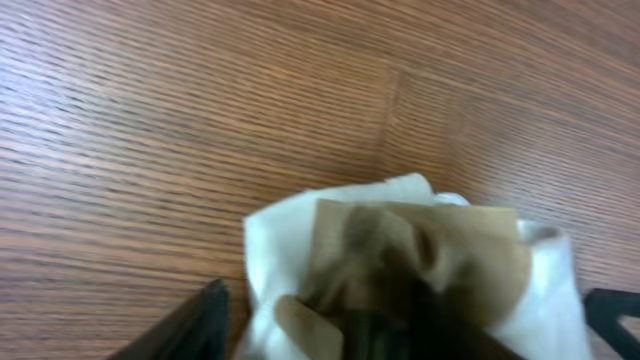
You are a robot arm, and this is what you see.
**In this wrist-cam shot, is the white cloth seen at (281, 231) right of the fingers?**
no

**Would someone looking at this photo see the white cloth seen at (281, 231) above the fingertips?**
yes

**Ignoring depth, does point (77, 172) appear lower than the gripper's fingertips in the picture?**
no

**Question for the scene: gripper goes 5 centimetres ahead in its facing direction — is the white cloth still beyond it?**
no

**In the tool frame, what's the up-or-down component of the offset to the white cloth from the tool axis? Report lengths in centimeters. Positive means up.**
+0.4

